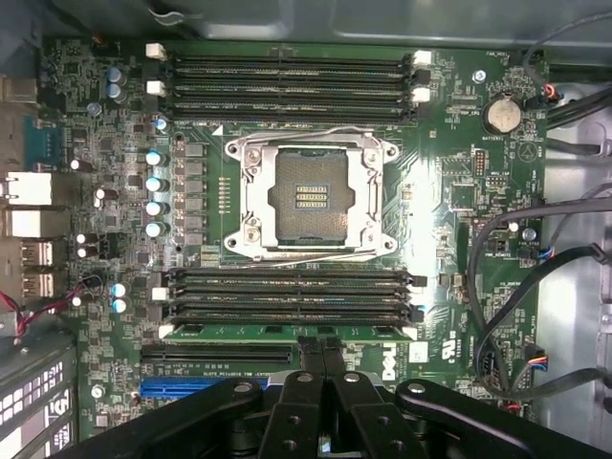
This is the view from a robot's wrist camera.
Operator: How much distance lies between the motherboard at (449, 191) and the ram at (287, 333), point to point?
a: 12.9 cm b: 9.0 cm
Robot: a: 12.9 cm
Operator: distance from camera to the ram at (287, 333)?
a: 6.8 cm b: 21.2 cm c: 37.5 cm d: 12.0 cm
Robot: b: 21.2 cm
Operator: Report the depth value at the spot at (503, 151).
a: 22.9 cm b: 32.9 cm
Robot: a: 22.9 cm
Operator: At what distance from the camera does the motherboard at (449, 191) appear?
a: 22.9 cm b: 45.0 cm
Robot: a: 22.9 cm
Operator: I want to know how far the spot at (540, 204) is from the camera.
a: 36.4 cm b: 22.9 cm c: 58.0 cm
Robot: b: 22.9 cm
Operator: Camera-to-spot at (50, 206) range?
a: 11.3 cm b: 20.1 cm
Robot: b: 20.1 cm
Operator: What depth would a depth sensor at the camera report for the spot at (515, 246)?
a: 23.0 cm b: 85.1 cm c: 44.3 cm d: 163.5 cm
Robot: a: 23.0 cm
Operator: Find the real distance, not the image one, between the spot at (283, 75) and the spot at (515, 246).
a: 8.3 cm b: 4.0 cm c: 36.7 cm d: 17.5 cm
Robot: d: 17.5 cm
